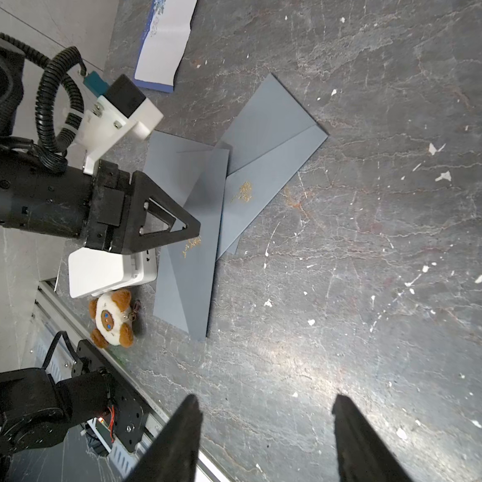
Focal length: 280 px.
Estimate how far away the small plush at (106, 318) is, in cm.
42.0
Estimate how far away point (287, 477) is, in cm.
28.2
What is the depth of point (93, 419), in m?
0.44
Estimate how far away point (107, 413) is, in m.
0.42
